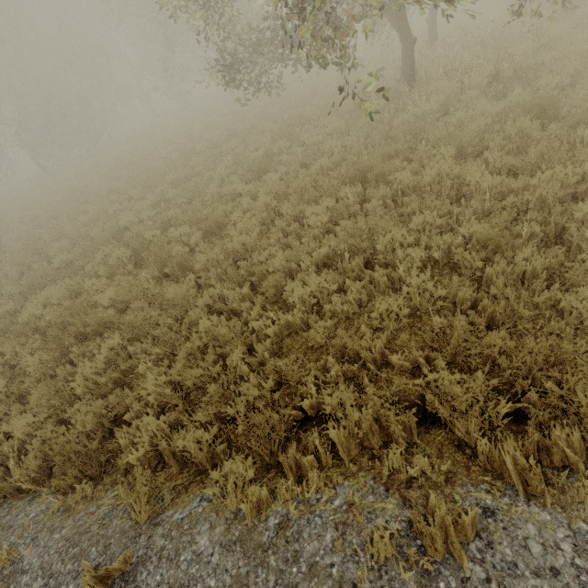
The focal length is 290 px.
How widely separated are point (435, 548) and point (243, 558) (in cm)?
145

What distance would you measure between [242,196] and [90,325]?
18.2 ft

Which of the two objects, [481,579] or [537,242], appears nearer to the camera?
[481,579]

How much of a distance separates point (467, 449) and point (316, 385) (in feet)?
5.46

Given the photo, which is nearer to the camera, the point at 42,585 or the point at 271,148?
the point at 42,585

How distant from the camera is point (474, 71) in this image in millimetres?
8203

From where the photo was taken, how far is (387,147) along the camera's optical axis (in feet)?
23.0

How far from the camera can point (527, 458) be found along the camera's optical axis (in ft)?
7.51

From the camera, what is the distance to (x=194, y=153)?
1308 centimetres

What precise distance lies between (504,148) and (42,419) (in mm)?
9286

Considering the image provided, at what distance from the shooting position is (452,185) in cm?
548

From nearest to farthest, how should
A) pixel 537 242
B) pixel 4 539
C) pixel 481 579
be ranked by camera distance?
pixel 481 579
pixel 4 539
pixel 537 242

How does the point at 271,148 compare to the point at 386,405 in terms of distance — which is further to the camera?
the point at 271,148

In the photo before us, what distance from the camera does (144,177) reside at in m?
13.7

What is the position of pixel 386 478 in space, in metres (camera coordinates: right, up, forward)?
(0.83, -1.65, 2.64)

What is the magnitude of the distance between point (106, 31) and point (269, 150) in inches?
1312

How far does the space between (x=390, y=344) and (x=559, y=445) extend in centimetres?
181

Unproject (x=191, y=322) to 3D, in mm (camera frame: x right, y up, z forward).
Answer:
(-1761, -498, 5055)

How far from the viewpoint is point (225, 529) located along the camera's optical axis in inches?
101

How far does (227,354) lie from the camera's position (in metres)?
4.43

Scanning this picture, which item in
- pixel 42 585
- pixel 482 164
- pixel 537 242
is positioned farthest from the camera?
pixel 482 164

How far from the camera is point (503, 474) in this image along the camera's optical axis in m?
2.37

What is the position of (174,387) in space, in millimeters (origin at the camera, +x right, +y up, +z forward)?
(-1846, -1436, 4527)
